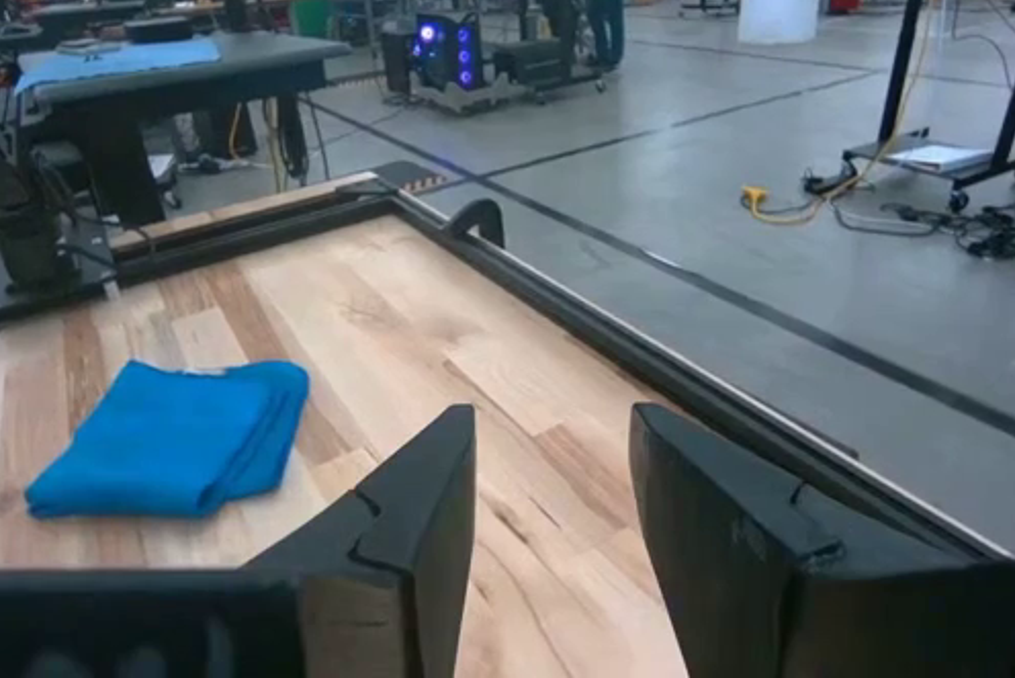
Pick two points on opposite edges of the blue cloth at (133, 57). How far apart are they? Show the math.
Actual size ≈ 31.3 cm
Endpoints: (20, 76), (214, 44)
Size in the image = √((214 − 20)² + (76 − 44)²) = 197 px
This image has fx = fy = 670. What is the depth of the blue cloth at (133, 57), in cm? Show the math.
Distance from the camera = focal length × actual size / size in the image = 670 × 31.3 / 197 = 106.5 cm
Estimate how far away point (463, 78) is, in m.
4.824
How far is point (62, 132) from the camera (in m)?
0.909
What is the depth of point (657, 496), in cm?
9.2
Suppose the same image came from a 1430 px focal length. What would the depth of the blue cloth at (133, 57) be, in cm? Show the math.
Distance from the camera = focal length × actual size / size in the image = 1430 × 31.3 / 197 = 227.2 cm
